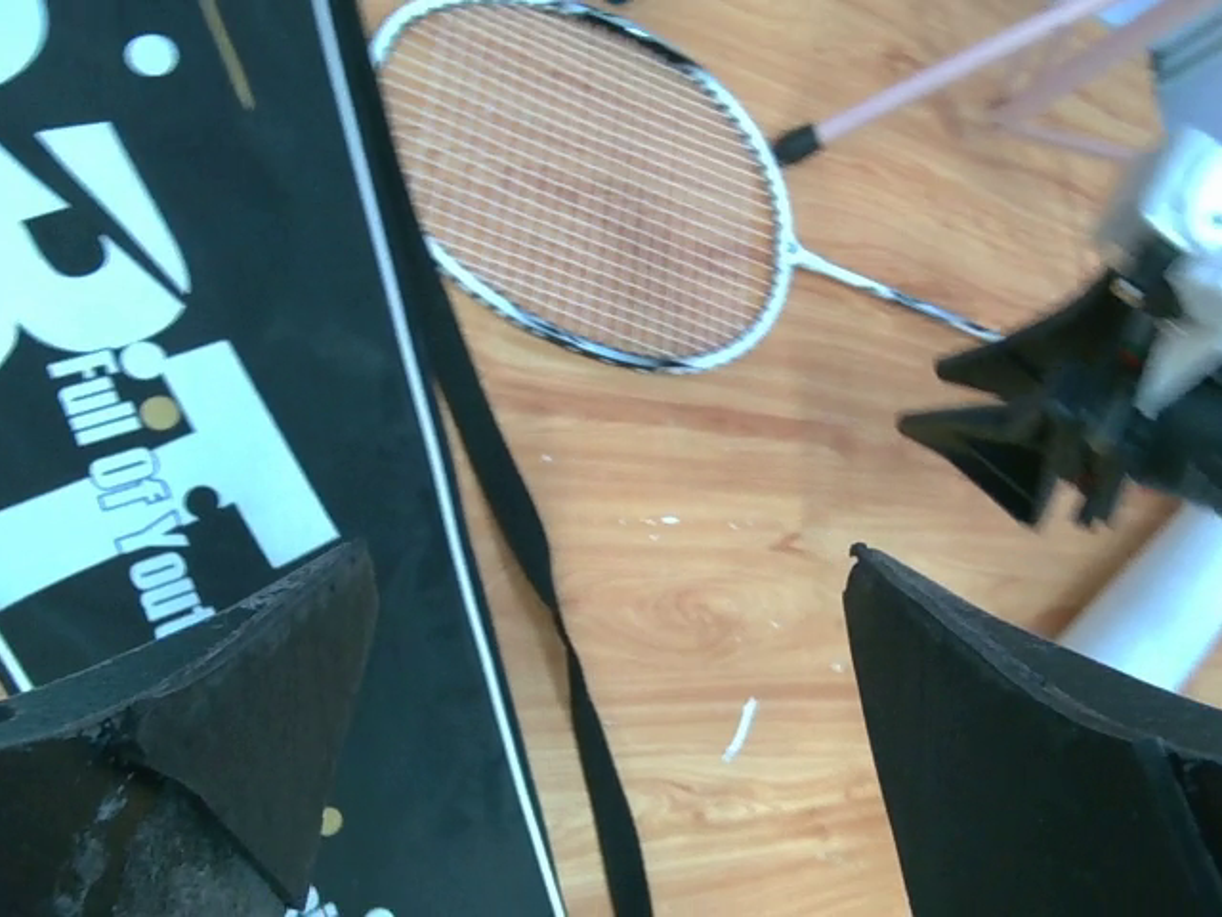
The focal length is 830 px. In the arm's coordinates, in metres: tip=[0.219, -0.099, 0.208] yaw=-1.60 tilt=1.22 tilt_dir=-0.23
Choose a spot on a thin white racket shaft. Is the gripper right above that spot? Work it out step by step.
Thin white racket shaft: pixel (808, 258)
Spot straight below the gripper: (367, 634)
Gap right in the picture ~ 0.232 m
Gap up in the picture ~ 0.224 m
Picture right, in the arm's axes = (cos(yaw), sin(yaw)) = (cos(-1.60), sin(-1.60)) = (-0.029, -1.000)
Picture up, in the arm's axes = (-sin(yaw), cos(yaw)) = (1.000, -0.029)
Move = gap right * picture right + gap up * picture up = 0.232 * (-0.029, -1.000) + 0.224 * (1.000, -0.029) = (0.217, -0.238) m
New position = tip + move = (0.219, -0.099) + (0.217, -0.238) = (0.436, -0.337) m
Distance to move = sqrt(0.217**2 + (-0.238)**2) = 0.322 m
Lined up (within 0.02 m)? 0.322 >= 0.02, so no
